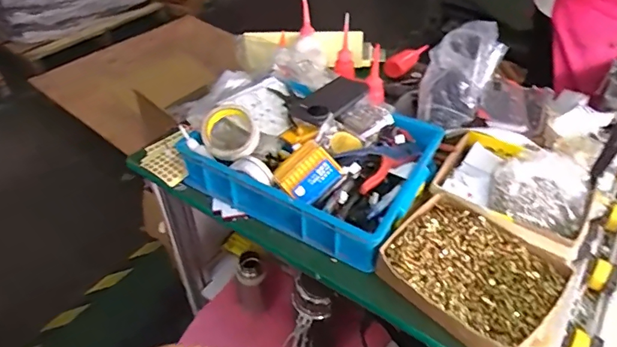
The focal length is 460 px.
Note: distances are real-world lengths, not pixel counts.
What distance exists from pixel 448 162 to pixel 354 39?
1.312 feet

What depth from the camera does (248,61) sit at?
1.072 meters

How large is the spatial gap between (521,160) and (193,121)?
53.4cm

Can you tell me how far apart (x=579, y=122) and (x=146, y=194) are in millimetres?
1121

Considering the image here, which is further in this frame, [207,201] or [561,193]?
[207,201]

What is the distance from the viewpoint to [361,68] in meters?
1.050

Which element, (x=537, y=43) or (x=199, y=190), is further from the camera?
(x=537, y=43)

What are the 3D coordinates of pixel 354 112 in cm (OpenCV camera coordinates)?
(8.1, -10.9, 81.5)

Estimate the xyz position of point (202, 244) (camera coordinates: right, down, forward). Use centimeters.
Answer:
(-23.3, 15.5, 101.2)

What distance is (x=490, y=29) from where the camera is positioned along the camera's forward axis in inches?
29.77

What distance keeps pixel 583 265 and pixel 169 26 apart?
258.7 cm

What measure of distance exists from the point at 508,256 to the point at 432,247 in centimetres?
10.5

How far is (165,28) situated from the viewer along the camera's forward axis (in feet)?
8.849

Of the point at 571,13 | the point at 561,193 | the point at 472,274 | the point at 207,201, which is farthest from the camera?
the point at 571,13

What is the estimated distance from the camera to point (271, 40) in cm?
104.2

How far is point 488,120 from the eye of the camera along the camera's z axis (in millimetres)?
815

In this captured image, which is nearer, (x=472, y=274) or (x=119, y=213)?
(x=472, y=274)

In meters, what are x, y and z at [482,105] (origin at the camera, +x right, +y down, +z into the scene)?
(0.319, -0.124, 0.834)

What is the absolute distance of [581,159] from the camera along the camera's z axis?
0.726m

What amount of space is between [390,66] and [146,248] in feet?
3.753

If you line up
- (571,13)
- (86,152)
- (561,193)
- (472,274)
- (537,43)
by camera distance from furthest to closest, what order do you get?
(86,152) → (537,43) → (571,13) → (561,193) → (472,274)

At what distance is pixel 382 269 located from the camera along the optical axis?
0.661 metres

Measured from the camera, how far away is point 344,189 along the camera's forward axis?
0.716m
